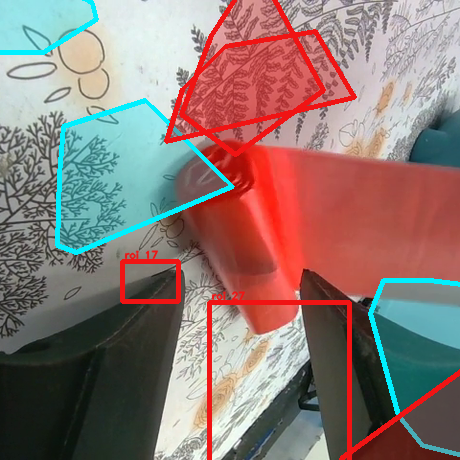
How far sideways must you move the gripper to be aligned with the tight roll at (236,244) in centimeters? 0.1 left
